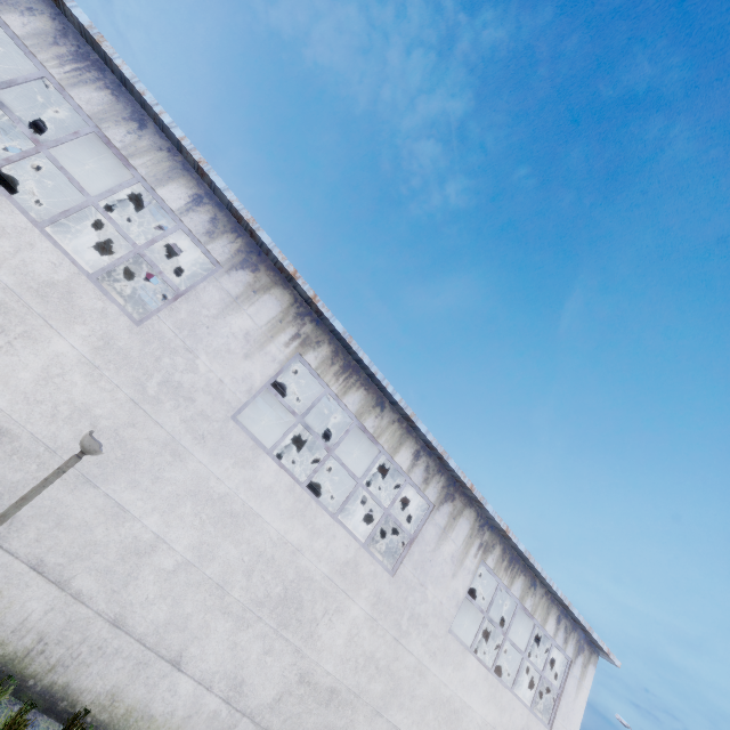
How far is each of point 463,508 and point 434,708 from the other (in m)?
4.78

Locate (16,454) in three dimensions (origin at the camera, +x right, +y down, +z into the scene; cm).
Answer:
(-547, 141, 573)

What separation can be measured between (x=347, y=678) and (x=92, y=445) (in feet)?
25.3

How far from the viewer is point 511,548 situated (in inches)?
444

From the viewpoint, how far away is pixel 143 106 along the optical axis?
24.0ft

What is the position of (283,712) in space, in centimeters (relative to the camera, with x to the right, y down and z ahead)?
(-162, 690, 725)

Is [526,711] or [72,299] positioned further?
[526,711]

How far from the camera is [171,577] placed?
21.6 ft

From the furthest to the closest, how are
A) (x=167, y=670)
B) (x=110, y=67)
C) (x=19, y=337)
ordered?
(x=110, y=67) → (x=167, y=670) → (x=19, y=337)

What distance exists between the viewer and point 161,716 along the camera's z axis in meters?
6.23

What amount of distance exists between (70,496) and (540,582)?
42.3 ft

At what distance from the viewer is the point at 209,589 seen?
6.86m

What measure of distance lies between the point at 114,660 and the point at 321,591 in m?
3.72

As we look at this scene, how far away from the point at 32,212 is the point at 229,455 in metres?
21.2

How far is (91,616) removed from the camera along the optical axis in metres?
5.94

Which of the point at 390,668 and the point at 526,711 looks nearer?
the point at 390,668

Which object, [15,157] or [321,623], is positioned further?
[321,623]

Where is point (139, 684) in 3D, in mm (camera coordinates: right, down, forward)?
(-3790, 5383, 6141)

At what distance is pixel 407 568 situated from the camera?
30.2 ft

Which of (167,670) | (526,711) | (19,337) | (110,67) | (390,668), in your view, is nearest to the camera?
(19,337)

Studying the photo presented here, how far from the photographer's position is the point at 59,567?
229 inches

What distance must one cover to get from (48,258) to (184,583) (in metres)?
6.22

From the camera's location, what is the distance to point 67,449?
6.07m
